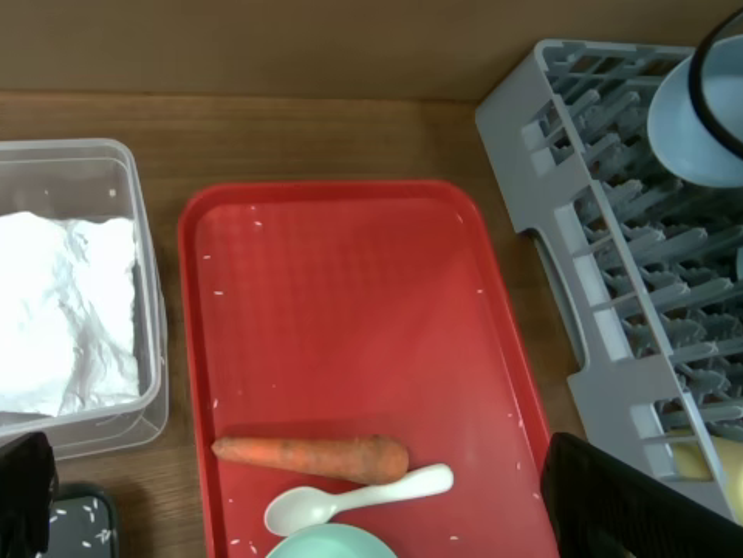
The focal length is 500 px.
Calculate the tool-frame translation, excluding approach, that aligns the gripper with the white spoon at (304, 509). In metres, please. right: 0.001, down: 0.242
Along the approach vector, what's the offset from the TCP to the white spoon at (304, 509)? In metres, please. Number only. 0.187
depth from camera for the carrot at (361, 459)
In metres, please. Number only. 0.370
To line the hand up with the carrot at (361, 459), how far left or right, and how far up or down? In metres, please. right: 0.043, down: 0.209
